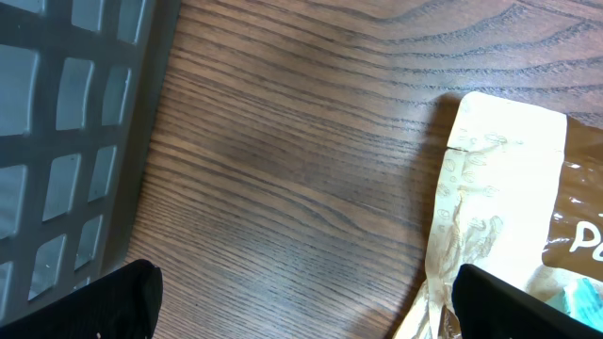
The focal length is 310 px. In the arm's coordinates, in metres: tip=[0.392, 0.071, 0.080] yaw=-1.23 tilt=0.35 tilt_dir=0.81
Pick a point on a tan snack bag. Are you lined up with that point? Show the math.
Tan snack bag: at (499, 189)
Spot straight below the gripper: (325, 207)
Gap right in the picture: about 0.076 m
Gap up in the picture: about 0.022 m
Picture right, in the arm's axes = (cos(yaw), sin(yaw)) = (cos(-1.23), sin(-1.23)) = (0.334, -0.942)
Picture up, in the arm's axes = (-sin(yaw), cos(yaw)) = (0.942, 0.334)
Move = gap right * picture right + gap up * picture up = 0.076 * (0.334, -0.942) + 0.022 * (0.942, 0.334) = (0.046, -0.064) m
Target = tip + move = (0.392, 0.071) + (0.046, -0.064) = (0.438, 0.007) m
Length of the move = sqrt(0.046^2 + (-0.064)^2) = 0.079 m
Lined up (within 0.02 m)? 0.079 >= 0.02, so no
